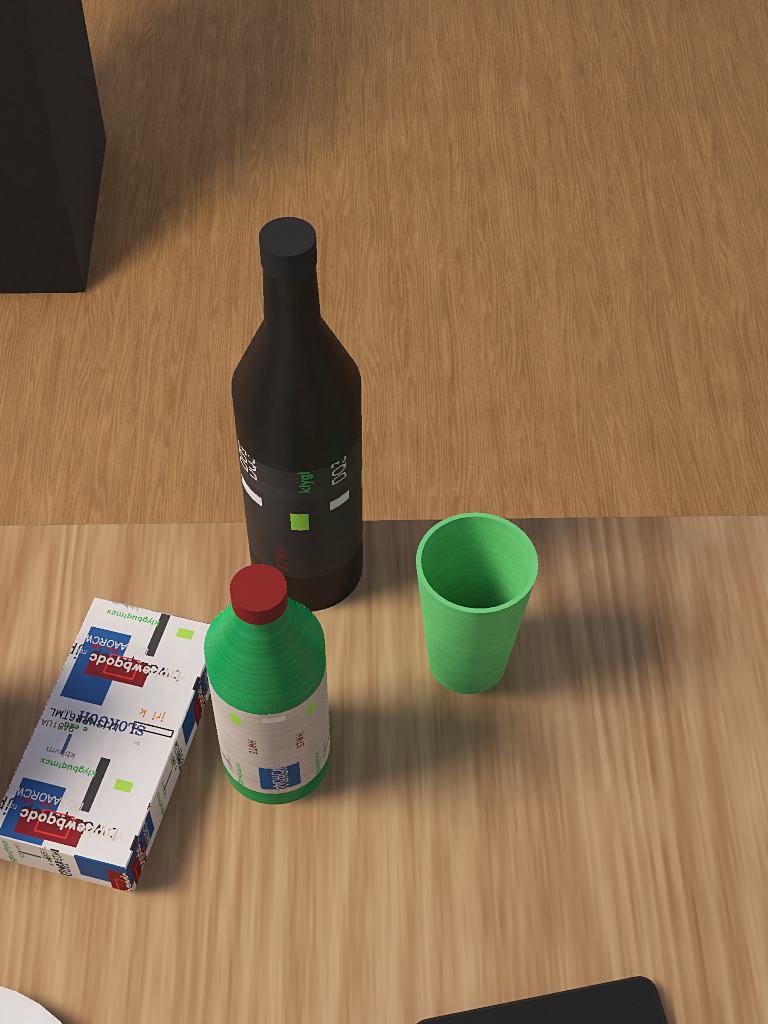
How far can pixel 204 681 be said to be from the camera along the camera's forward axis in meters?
0.94

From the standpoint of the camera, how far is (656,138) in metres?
2.31

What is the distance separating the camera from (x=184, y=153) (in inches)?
89.69

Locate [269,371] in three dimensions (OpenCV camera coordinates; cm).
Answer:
(-6.4, -7.8, 83.3)

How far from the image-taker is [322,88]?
237.5 cm

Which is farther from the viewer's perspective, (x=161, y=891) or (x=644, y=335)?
(x=644, y=335)

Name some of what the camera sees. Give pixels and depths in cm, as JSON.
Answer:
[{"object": "box", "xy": [108, 747], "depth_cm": 89.5}, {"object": "cup", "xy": [476, 579], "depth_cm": 94.9}]

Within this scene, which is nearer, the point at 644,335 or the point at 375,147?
the point at 644,335

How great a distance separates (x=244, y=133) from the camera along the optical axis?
90.84 inches

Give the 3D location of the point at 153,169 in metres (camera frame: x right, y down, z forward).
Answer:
(-0.348, -0.518, 2.256)

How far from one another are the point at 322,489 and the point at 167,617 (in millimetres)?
141

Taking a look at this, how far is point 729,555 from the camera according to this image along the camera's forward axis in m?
1.03

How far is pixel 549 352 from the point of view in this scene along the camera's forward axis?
6.681ft

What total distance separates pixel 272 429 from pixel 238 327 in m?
1.24

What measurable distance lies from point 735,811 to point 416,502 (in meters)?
1.00

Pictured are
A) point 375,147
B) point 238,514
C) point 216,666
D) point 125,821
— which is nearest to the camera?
point 216,666

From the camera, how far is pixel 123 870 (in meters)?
0.85

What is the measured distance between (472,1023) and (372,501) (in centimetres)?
109.8
